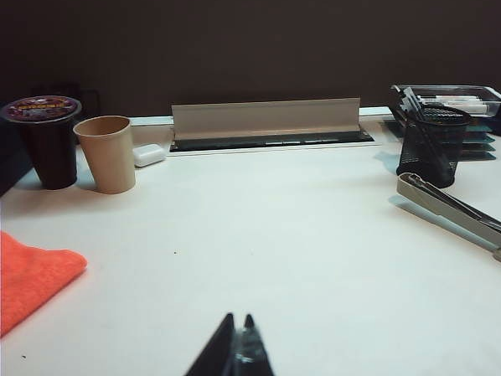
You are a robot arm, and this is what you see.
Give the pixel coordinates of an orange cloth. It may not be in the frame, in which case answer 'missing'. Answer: <29, 276>
